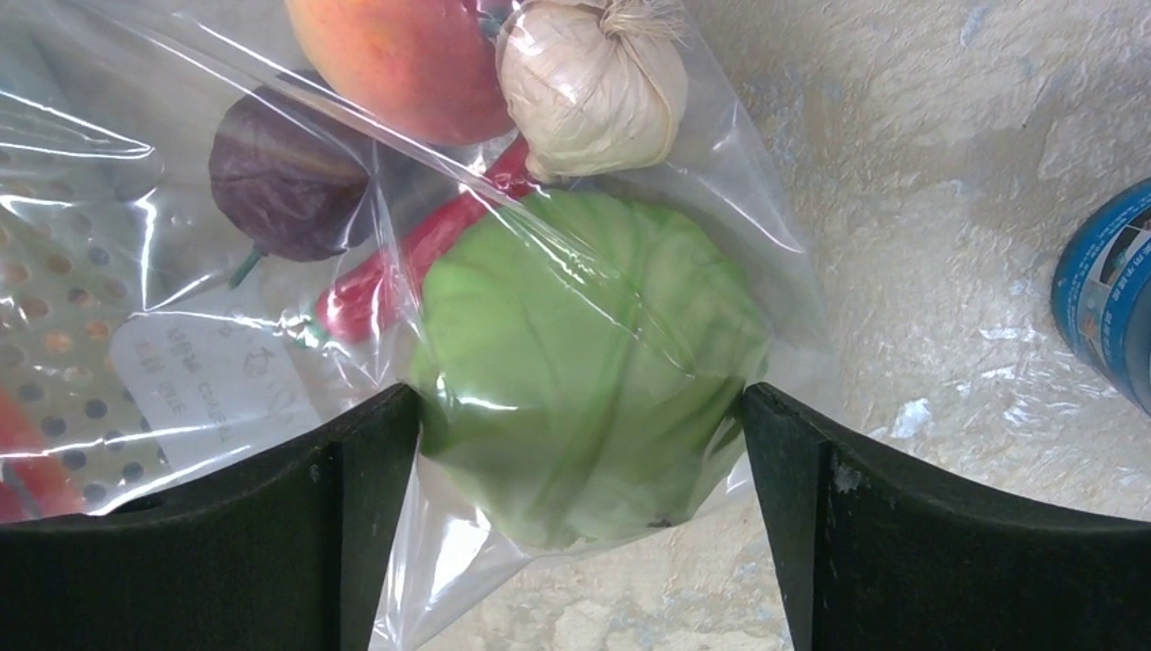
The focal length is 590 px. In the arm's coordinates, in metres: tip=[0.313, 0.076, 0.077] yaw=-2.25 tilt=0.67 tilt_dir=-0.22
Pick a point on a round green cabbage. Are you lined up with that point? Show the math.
Round green cabbage: pixel (593, 346)
Going straight down, the gripper lands at: (580, 395)
Gap right in the picture ≈ 0.006 m
Gap up in the picture ≈ 0.015 m
Picture right, in the arm's axes = (cos(yaw), sin(yaw)) = (cos(-2.25), sin(-2.25)) = (-0.628, -0.778)
Picture up, in the arm's axes = (-sin(yaw), cos(yaw)) = (0.778, -0.628)
Move = gap right · picture right + gap up · picture up = 0.006 · (-0.628, -0.778) + 0.015 · (0.778, -0.628) = (0.008, -0.014) m
Target = tip + move = (0.313, 0.076) + (0.008, -0.014) = (0.321, 0.062) m
Distance to move = √(0.008² + (-0.014)²) = 0.016 m
Lined up (within 0.02 m)? 0.016 < 0.02, so yes
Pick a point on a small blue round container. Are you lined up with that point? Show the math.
Small blue round container: pixel (1101, 294)
Going straight down, the gripper lands at: (580, 395)
Gap right in the picture ≈ 0.120 m
Gap up in the picture ≈ 0.025 m
Picture right, in the arm's axes = (cos(yaw), sin(yaw)) = (cos(-2.25), sin(-2.25)) = (-0.628, -0.778)
Picture up, in the arm's axes = (-sin(yaw), cos(yaw)) = (0.778, -0.628)
Move = gap right · picture right + gap up · picture up = 0.120 · (-0.628, -0.778) + 0.025 · (0.778, -0.628) = (-0.056, -0.109) m
Target = tip + move = (0.313, 0.076) + (-0.056, -0.109) = (0.257, -0.033) m
Distance to move = √((-0.056)² + (-0.109)²) = 0.123 m
Lined up (within 0.02 m)? 0.123 ≥ 0.02, so no
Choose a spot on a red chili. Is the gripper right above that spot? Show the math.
Red chili: pixel (357, 305)
Going straight down, the gripper lands at: (580, 395)
Gap right in the picture ≈ -0.106 m
Gap up in the picture ≈ 0.003 m
Picture right, in the arm's axes = (cos(yaw), sin(yaw)) = (cos(-2.25), sin(-2.25)) = (-0.628, -0.778)
Picture up, in the arm's axes = (-sin(yaw), cos(yaw)) = (0.778, -0.628)
Move = gap right · picture right + gap up · picture up = -0.106 · (-0.628, -0.778) + 0.003 · (0.778, -0.628) = (0.069, 0.081) m
Target = tip + move = (0.313, 0.076) + (0.069, 0.081) = (0.382, 0.157) m
Distance to move = √(0.069² + 0.081²) = 0.106 m
Lined up (within 0.02 m)? 0.106 ≥ 0.02, so no
